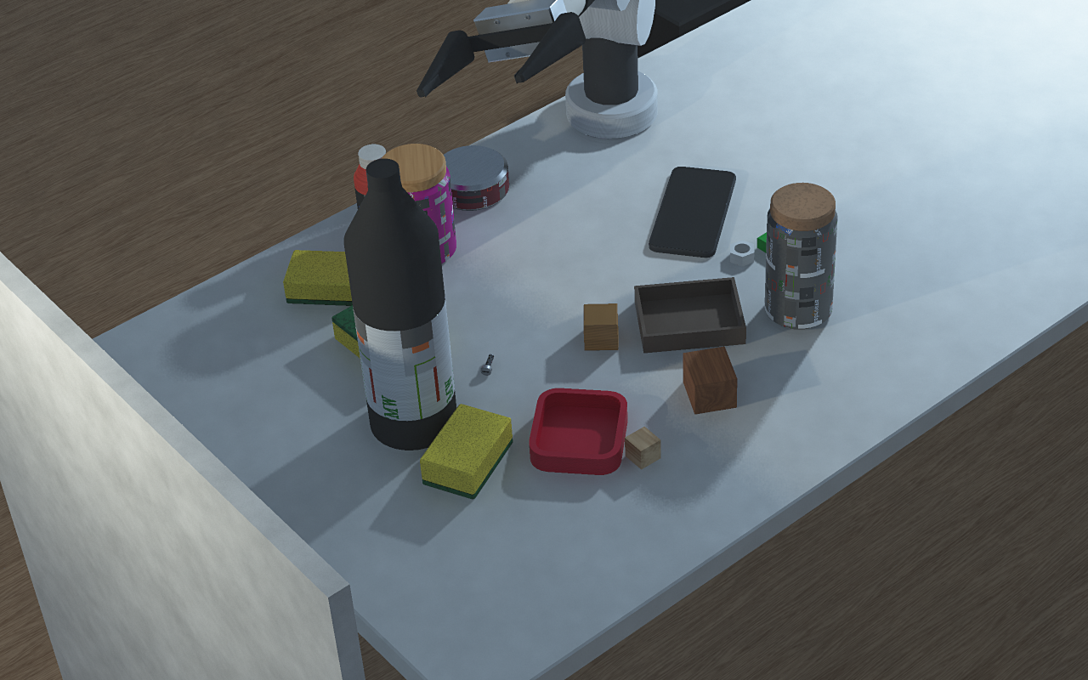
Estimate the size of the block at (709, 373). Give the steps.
True span: about 6.2 cm
Endpoints: (705, 349), (715, 410)
Span in the image = sqrt((715 - 705)^2 + (410 - 349)^2) = 62 px
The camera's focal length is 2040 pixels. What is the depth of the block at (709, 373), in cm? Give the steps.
Depth = focal length * true span / span in the image = 2040 * 6.2 / 62 = 204.0 cm
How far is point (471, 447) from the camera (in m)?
1.957
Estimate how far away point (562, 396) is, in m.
2.032
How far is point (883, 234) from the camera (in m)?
2.228
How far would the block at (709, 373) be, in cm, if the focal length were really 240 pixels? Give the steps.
Depth = focal length * true span / span in the image = 240 * 6.2 / 62 = 24.0 cm
